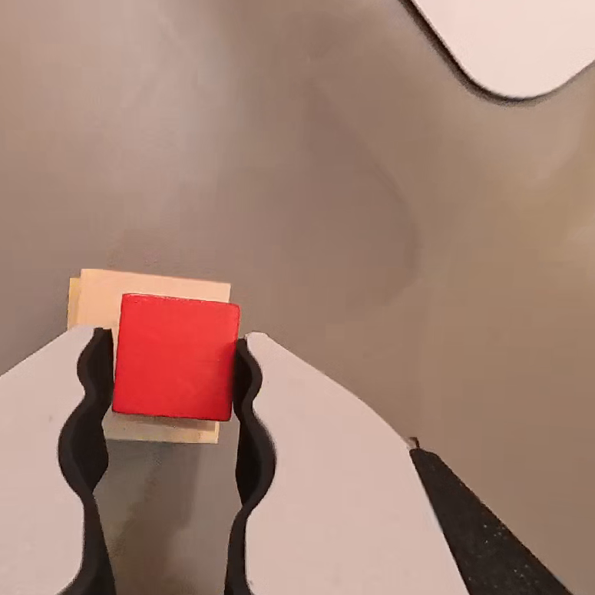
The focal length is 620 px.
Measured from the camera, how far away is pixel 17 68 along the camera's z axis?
0.798 ft

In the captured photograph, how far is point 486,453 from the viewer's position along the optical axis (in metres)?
0.267

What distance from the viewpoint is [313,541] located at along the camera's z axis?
7.7cm

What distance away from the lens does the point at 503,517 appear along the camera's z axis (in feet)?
0.868

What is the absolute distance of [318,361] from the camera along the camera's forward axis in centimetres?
25.6

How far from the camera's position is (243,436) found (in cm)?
9.8

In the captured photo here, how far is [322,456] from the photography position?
0.092 m

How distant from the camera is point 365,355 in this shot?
0.261 meters

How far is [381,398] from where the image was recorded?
26.0 centimetres
